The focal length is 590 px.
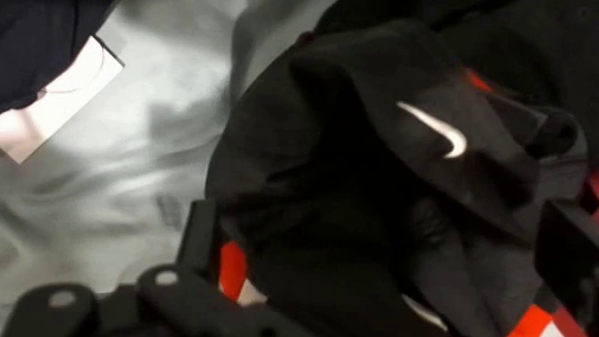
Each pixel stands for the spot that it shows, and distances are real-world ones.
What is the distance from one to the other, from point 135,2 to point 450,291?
21.5 cm

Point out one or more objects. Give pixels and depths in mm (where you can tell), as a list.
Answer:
- black caps [317, 188]
- white tag [60, 100]: 318 mm

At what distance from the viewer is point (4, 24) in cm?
25.4

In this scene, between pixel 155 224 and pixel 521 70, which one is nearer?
pixel 521 70

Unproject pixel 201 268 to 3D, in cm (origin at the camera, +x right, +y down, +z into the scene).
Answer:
(-2.1, 2.1, 12.4)

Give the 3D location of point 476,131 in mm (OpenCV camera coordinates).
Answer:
(58, -12, 197)

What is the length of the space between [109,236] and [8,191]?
2.53 inches

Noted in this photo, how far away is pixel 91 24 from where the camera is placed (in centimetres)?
28.1

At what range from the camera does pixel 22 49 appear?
0.865ft

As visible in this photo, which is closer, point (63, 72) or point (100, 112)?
point (63, 72)

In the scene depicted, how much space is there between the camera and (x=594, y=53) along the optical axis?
0.289m

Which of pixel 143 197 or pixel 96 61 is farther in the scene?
pixel 143 197

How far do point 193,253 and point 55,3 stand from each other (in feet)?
0.601

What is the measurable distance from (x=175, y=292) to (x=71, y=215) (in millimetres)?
266

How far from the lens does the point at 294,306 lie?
21.7cm

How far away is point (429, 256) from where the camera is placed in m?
0.221

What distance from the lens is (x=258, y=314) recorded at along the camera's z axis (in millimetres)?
96

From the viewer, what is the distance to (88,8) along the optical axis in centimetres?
27.2
